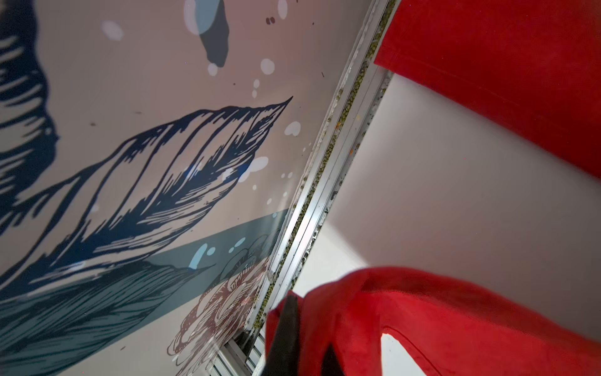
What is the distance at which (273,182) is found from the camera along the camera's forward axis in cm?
25.6

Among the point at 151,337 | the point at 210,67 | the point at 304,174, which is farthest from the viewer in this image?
the point at 304,174

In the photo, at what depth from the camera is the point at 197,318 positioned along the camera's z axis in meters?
0.27

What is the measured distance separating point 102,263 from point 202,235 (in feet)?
0.24

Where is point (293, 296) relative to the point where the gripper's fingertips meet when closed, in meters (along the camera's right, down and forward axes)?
(-0.002, -0.006, -0.003)

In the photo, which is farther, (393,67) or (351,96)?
(351,96)

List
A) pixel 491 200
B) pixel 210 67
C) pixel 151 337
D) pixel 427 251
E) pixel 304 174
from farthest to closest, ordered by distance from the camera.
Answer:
pixel 304 174 → pixel 151 337 → pixel 427 251 → pixel 491 200 → pixel 210 67

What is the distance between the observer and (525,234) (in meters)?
0.15

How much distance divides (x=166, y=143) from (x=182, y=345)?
26.1cm

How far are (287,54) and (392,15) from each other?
141 mm

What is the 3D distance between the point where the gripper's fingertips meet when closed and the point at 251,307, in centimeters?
35.3

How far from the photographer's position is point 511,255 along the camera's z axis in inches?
6.28

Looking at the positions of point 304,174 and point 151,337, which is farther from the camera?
point 304,174

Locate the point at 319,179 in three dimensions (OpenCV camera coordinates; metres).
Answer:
(0.028, -0.006, 0.299)

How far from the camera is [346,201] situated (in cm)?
22.5

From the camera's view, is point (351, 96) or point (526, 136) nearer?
point (526, 136)

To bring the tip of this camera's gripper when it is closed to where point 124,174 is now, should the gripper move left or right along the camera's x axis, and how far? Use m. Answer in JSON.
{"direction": "left", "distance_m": 0.104}

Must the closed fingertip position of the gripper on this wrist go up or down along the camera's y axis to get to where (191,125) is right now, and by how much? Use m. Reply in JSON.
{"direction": "up", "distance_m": 0.088}

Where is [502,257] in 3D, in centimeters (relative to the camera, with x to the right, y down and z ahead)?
(15.6, 5.3, 16.2)

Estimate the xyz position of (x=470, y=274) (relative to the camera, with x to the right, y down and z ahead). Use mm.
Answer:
(141, 70, 173)

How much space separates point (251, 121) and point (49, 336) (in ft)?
0.64

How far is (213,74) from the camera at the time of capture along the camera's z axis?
13.9 centimetres

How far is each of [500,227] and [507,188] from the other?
0.092ft

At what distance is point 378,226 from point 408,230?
2.6cm

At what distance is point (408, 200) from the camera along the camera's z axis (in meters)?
0.19

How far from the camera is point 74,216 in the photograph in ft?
0.38

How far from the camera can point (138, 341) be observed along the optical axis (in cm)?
20.4
